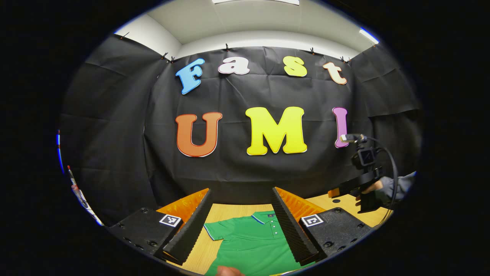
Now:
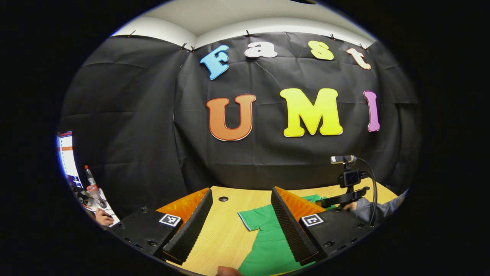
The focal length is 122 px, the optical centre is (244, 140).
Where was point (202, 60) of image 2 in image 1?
[177, 73]
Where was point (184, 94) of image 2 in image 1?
[156, 107]
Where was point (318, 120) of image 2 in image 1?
[281, 138]
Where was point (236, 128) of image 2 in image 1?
[201, 145]
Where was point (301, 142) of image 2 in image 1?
[263, 160]
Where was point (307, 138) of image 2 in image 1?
[270, 156]
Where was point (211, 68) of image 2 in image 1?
[184, 82]
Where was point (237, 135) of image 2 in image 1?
[202, 152]
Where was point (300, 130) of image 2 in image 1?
[263, 149]
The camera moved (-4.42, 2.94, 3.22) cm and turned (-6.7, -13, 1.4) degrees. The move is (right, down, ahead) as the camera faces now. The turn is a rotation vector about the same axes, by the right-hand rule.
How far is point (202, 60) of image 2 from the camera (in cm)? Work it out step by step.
In image 1: (177, 73)
Lens distortion: too large to triangulate
Depth ≈ 83.8 cm
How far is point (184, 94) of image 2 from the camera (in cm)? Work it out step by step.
In image 1: (156, 107)
Lens distortion: too large to triangulate
Depth ≈ 77.0 cm
